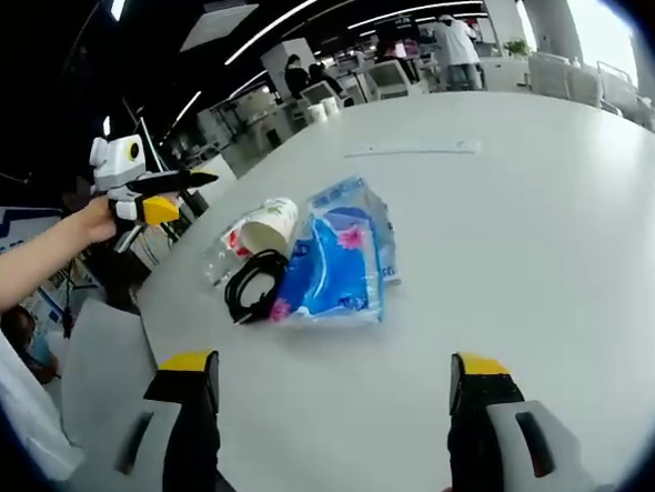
Compute the depth of the surface at (352, 104) in camera coordinates. ~261 centimetres.
For this image, determine the depth of the surface at (436, 274). ~21 centimetres.
Find the depth of the surface at (475, 274). ~19 centimetres.
